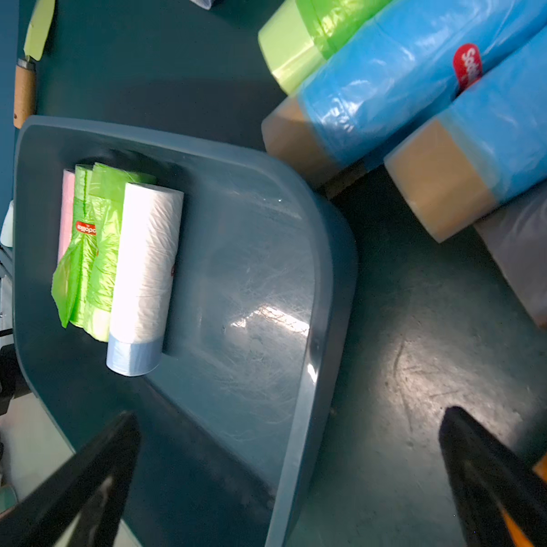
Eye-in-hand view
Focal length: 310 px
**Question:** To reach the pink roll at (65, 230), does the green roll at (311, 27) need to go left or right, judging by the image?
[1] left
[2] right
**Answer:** [1]

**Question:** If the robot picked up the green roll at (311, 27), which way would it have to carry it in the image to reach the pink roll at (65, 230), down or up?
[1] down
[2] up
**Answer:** [1]

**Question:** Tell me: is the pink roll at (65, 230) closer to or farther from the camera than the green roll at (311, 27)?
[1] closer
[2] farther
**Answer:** [2]

